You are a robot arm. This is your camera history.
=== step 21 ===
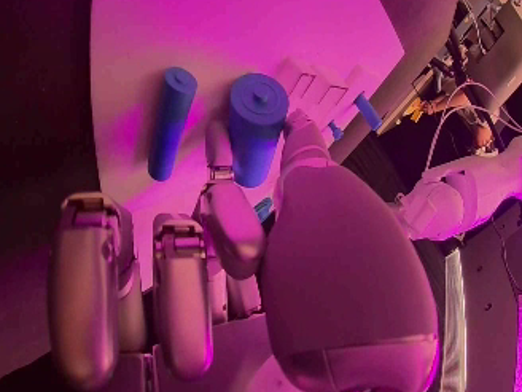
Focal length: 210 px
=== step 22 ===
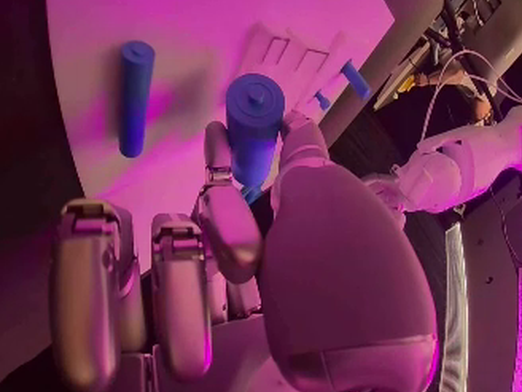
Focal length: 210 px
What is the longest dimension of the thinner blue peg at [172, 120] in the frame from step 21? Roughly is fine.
2 in
